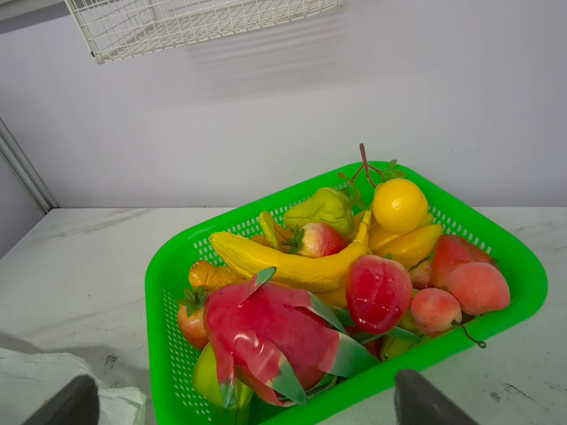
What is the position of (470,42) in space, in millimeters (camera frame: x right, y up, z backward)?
(224, 195, -414)

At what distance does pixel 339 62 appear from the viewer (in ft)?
1.466

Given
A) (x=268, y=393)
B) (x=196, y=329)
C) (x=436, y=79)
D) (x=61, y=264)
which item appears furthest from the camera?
(x=61, y=264)

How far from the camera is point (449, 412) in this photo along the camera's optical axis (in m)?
0.079

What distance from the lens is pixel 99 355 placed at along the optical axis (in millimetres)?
403

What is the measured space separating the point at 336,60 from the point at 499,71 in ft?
0.653

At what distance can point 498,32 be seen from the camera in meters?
0.405

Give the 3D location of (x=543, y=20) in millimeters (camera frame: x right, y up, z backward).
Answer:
(288, 203, -393)

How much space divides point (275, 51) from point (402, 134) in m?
0.222

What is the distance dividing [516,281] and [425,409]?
0.298m

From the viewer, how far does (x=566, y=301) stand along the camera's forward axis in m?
0.397

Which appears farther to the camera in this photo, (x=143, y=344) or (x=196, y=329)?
(x=143, y=344)

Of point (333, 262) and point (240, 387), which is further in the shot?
point (333, 262)

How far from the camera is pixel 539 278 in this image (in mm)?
310

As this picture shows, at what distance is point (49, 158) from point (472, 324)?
80.8 centimetres

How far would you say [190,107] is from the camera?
0.519 m

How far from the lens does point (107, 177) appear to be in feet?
2.130

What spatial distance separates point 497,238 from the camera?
13.87 inches

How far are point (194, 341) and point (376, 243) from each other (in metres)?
0.246

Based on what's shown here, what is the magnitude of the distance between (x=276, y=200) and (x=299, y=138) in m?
0.128

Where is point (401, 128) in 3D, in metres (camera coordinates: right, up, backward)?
(0.170, 0.118, -0.491)

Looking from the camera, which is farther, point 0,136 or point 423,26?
point 0,136

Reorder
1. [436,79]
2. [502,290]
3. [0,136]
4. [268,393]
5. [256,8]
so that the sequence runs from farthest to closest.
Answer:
[0,136] > [436,79] > [256,8] > [502,290] > [268,393]
